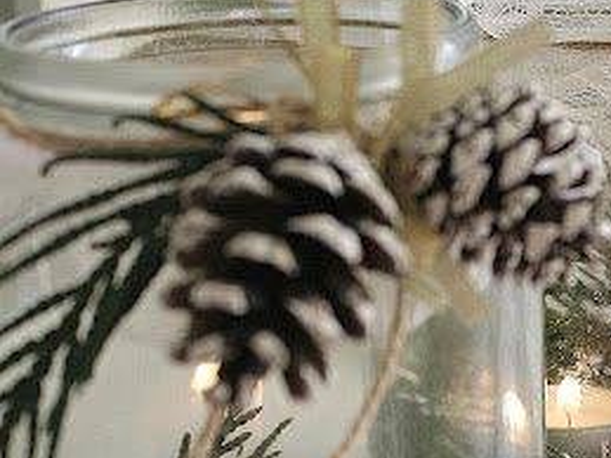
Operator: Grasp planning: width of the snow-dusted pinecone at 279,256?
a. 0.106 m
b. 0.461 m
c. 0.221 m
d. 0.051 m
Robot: d.
